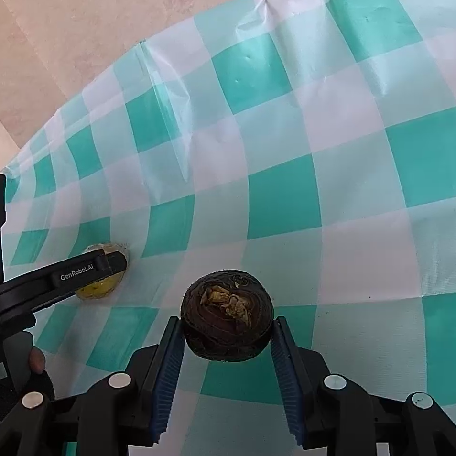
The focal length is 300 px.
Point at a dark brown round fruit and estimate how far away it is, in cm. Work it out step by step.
Position in the image: (226, 310)
Edges: (180, 315), (272, 315)
Span in the image = 272 - 180 = 92 px
Actual span: about 3.8 cm
Depth = focal length * actual span / span in the image = 300 * 3.8 / 92 = 12.4 cm
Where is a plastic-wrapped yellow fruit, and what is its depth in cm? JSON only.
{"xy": [106, 289], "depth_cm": 25.8}
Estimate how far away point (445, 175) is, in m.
0.14
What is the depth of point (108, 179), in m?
0.31
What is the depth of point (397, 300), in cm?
13.1
